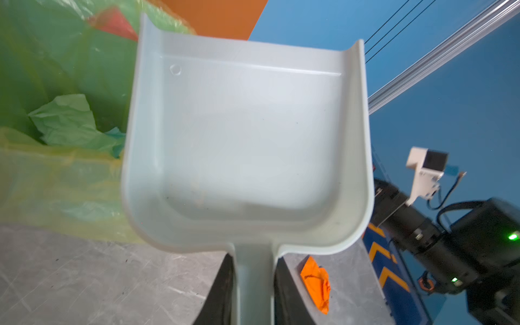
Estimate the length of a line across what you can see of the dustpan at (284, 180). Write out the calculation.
Actual size ≈ 12.4 cm
Edge pixels: (123, 161), (373, 191)
Apparent size = sqrt((373 - 123)^2 + (191 - 161)^2) = 252 px
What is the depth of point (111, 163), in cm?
12.3
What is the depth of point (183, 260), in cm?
35.1
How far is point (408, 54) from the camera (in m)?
0.596
